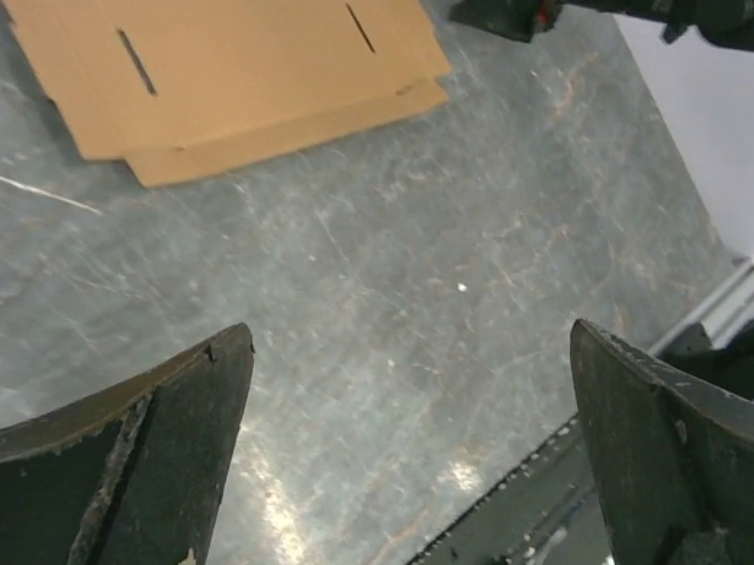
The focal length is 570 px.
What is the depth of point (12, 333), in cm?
29.7
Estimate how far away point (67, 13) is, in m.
0.359
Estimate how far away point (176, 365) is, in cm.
10.9
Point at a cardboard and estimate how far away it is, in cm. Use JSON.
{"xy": [212, 41], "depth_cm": 41.2}
